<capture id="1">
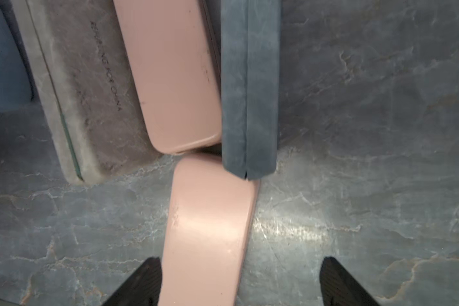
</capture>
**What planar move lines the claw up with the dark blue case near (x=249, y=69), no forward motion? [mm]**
5mm right, then 70mm up

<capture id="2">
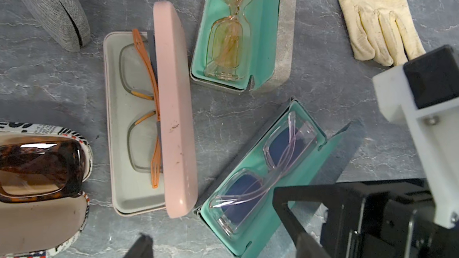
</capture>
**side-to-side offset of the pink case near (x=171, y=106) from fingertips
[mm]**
35mm left

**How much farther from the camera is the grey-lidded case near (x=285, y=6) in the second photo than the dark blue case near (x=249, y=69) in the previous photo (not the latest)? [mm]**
121mm

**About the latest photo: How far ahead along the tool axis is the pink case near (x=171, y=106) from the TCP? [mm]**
112mm

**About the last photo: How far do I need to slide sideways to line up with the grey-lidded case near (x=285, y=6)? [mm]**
62mm right

